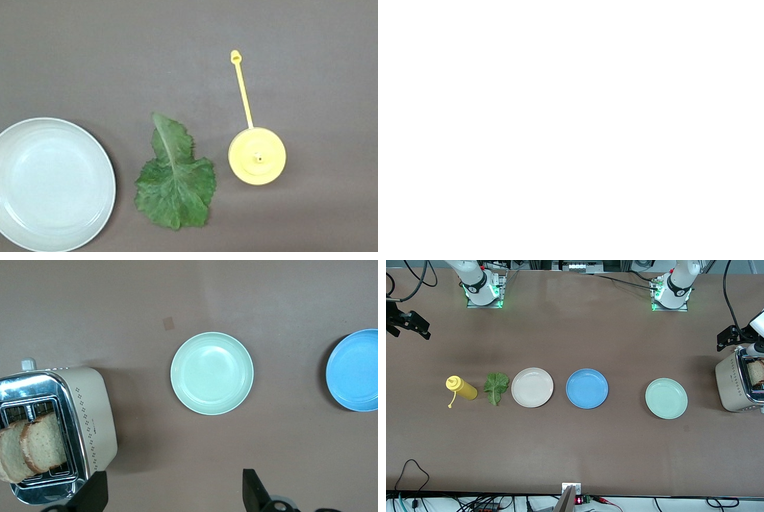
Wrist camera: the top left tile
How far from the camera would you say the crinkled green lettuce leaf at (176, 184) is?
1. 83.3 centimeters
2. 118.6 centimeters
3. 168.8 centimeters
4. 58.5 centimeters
4

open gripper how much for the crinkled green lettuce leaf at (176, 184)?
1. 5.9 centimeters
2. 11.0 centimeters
2

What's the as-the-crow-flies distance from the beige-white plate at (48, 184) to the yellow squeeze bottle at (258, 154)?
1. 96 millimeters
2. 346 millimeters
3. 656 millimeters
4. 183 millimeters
2

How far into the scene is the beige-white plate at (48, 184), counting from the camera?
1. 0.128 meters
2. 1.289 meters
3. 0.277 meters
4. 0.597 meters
4

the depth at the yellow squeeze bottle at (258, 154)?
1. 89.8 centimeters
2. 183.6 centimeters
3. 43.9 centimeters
3

